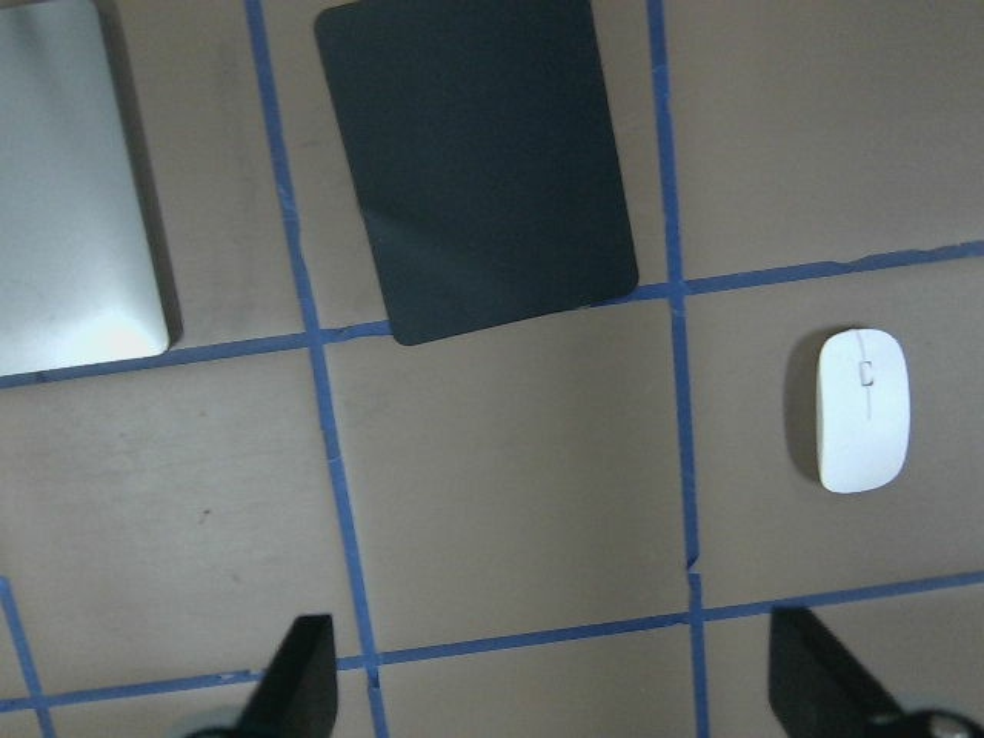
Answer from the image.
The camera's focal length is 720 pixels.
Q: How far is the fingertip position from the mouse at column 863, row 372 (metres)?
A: 0.384 m
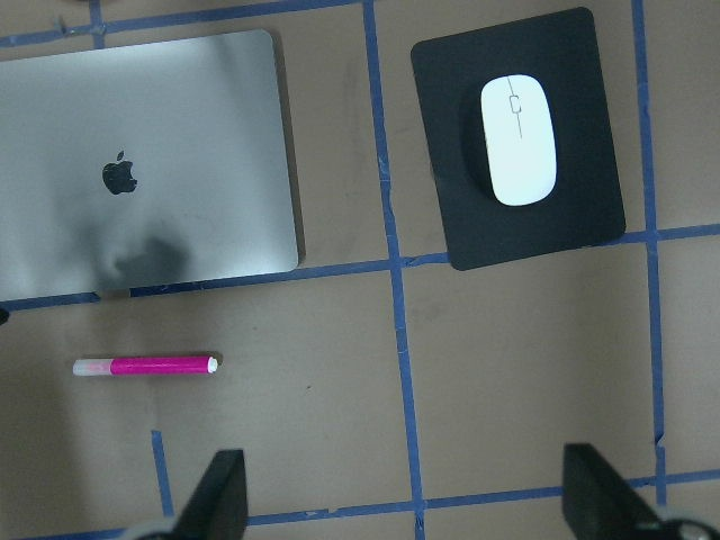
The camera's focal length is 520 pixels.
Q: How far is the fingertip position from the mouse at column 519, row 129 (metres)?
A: 0.364 m
